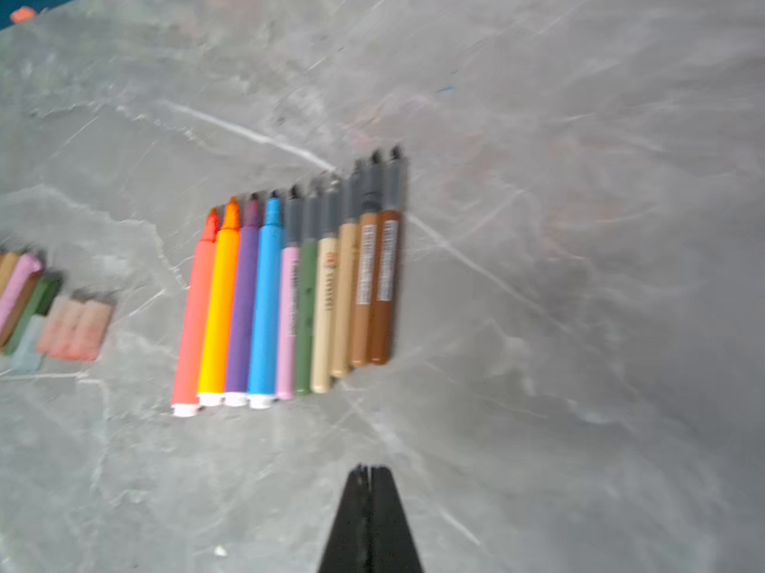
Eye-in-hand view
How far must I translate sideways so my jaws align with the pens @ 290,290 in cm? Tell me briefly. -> 4.2 centimeters left, approximately.
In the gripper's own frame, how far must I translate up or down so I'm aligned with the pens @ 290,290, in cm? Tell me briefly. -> You'd move 2.7 centimeters down.
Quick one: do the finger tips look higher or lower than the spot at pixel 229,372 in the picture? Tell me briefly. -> The finger tips are lower in the picture.
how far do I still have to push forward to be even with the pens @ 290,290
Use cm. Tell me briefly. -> I'd say 13.5 centimeters.
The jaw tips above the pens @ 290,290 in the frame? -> No.
